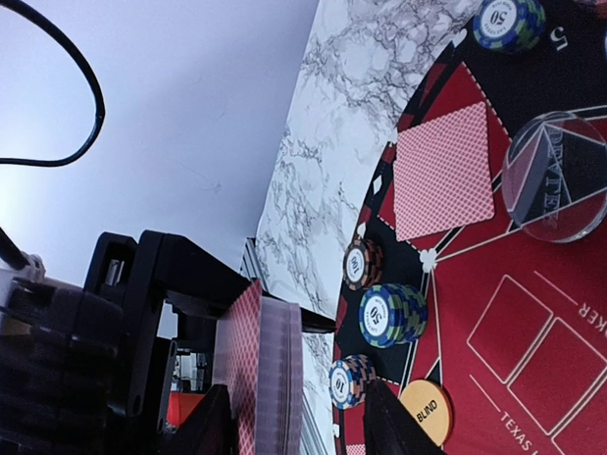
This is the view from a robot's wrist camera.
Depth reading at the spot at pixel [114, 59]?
17.9 inches.
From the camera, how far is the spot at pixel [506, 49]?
5.7 inches.
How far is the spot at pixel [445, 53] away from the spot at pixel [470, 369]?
8.1 inches.
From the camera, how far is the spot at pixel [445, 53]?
8.0 inches.
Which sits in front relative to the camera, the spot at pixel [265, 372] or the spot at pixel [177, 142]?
The spot at pixel [265, 372].
